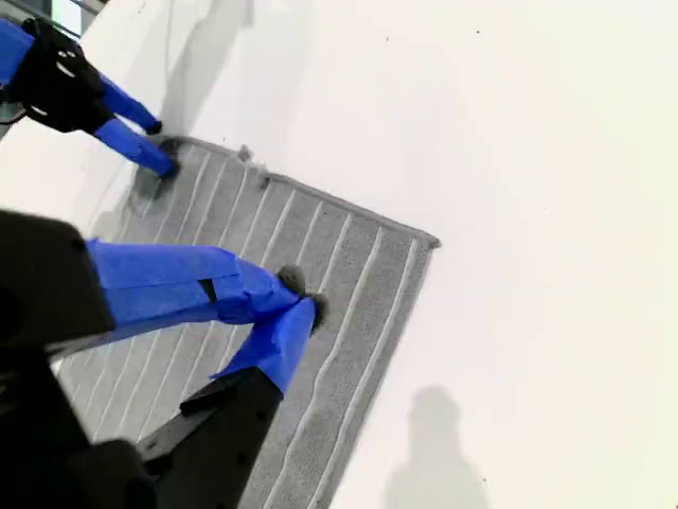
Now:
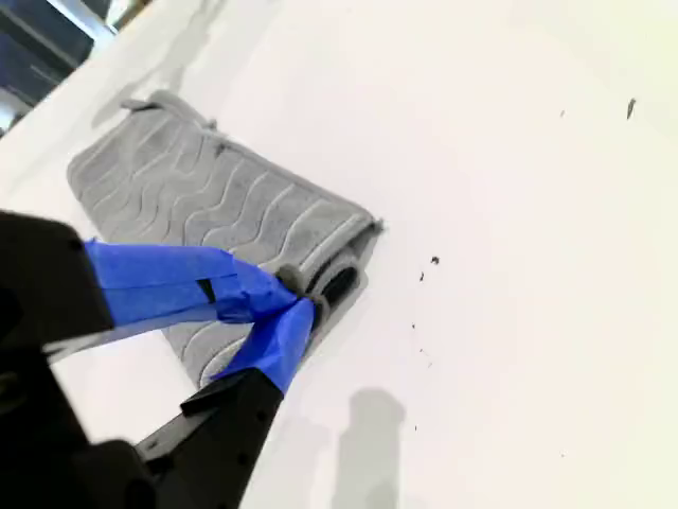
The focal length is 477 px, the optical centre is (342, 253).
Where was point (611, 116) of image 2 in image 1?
out of view
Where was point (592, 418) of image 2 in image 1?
out of view
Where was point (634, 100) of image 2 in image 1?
out of view
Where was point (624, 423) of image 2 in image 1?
out of view
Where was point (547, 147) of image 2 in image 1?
out of view
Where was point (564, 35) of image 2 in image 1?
out of view
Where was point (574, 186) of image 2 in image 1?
out of view
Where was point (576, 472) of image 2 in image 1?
out of view
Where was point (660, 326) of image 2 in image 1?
out of view
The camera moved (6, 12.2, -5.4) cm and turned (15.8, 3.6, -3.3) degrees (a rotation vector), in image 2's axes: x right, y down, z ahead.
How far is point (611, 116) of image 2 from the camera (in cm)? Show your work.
Match in image 1: out of view, so can't triangulate
Depth ≈ 18.2 cm
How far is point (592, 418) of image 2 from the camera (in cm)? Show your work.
Match in image 1: out of view, so can't triangulate
Depth ≈ 13.6 cm
